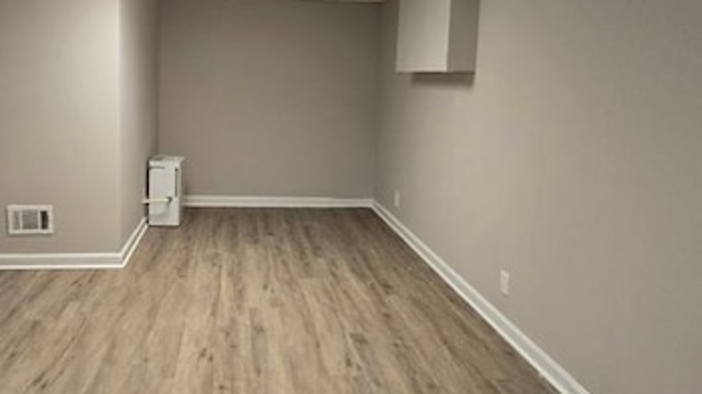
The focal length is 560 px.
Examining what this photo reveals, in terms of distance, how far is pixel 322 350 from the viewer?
3058 millimetres

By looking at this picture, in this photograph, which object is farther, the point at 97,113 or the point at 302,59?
the point at 302,59

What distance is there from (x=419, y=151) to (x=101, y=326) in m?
2.84

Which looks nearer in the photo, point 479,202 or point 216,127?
point 479,202

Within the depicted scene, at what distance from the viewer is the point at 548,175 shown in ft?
9.53

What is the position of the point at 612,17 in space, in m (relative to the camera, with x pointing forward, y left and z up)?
(2.38, -1.06, 0.75)

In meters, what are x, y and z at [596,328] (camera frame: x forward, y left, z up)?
(2.60, -1.03, -0.55)

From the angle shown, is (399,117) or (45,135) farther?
(399,117)

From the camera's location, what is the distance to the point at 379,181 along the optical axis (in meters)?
6.22

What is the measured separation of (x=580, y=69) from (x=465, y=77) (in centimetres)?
129

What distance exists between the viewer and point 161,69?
18.7ft

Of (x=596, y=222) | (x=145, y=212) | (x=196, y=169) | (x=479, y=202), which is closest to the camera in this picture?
(x=596, y=222)

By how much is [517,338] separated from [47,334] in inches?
101

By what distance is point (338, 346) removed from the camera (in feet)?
10.2

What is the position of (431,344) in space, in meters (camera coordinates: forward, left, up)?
(3.22, -0.42, -0.79)

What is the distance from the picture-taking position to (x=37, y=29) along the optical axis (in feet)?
11.7

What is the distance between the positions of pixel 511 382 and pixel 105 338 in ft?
6.87

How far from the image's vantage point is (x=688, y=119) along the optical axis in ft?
6.67

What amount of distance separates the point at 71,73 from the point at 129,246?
145cm

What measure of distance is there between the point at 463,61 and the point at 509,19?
519 mm

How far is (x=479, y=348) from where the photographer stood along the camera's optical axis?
127 inches

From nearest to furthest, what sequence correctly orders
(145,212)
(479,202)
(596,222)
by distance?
(596,222) < (479,202) < (145,212)

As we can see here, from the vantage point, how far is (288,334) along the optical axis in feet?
10.5
